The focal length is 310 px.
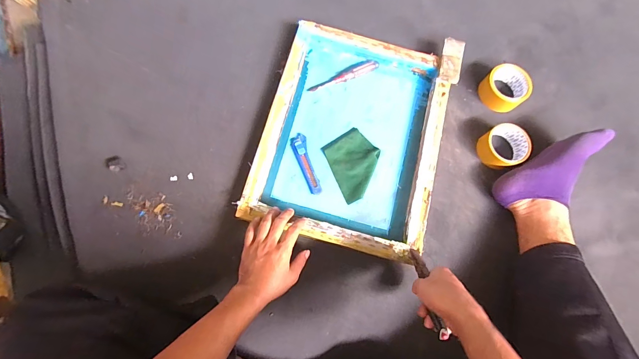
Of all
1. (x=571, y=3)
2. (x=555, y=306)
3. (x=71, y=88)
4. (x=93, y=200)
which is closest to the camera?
(x=555, y=306)

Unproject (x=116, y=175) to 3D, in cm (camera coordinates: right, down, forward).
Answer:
(-39.5, -0.7, 60.0)

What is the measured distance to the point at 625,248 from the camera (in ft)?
2.010

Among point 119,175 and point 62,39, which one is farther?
point 62,39

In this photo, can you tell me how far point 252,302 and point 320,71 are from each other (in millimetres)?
498

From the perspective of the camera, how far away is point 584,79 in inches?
26.97

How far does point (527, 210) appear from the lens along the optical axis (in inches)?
22.90

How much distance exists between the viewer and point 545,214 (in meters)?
0.566

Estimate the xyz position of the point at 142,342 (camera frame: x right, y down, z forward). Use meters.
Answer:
(-0.282, 0.260, 0.491)

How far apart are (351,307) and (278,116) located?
1.314ft

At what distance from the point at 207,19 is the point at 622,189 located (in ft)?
3.165

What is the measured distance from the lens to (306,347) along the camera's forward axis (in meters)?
0.552

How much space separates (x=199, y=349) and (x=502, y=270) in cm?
52.2

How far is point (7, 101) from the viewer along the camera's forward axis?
667mm

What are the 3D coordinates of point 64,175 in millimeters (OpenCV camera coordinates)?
(-487, -8, 587)

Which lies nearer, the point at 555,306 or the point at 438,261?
the point at 555,306

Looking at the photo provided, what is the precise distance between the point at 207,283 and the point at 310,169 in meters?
0.291

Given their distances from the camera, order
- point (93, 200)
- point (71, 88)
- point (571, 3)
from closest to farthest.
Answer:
point (93, 200) → point (71, 88) → point (571, 3)

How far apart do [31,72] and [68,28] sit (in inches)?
4.98

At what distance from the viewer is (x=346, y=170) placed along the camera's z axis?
639mm

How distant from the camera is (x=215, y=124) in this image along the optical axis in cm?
65.1

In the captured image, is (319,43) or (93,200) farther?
(319,43)

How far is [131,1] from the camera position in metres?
0.709
